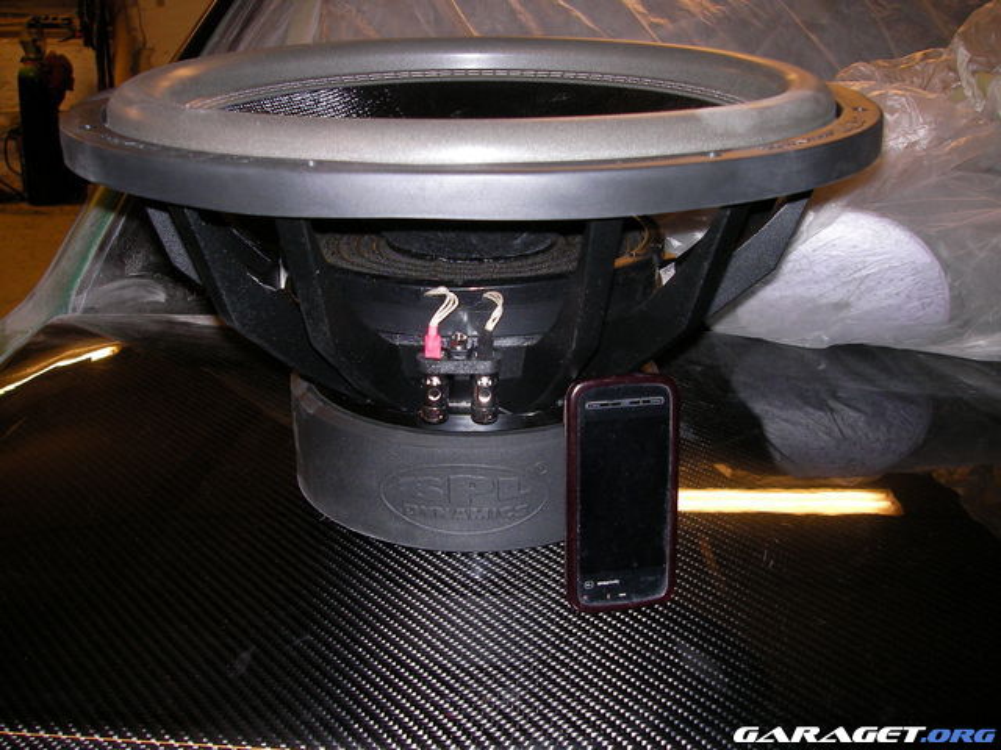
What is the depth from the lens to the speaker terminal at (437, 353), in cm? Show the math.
Edges: (443, 286), (436, 422)
True size across the view: about 6.5 cm
Size in pixels = sqrt((443 - 436)^2 + (422 - 286)^2) = 136 px
Focal length: about 1100 px
Depth = focal length * true size / size in pixels = 1100 * 6.5 / 136 = 52.6 cm
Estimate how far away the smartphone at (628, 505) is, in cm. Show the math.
Edges: (620, 376), (623, 607)
True size across the view: about 10.7 cm
Size in pixels = sqrt((623 - 620)^2 + (607 - 376)^2) = 231 px
Depth = focal length * true size / size in pixels = 1100 * 10.7 / 231 = 51.0 cm
